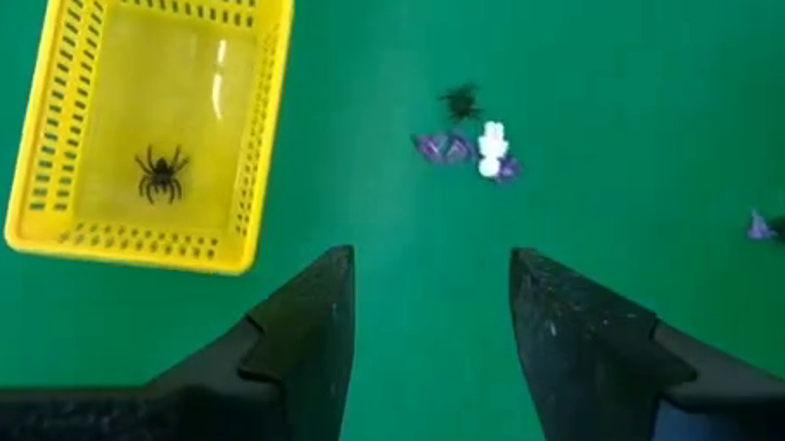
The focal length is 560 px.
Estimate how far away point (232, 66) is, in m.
0.336
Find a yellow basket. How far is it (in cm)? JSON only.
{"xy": [85, 47], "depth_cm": 29.9}
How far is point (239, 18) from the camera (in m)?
0.324
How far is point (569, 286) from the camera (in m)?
0.086
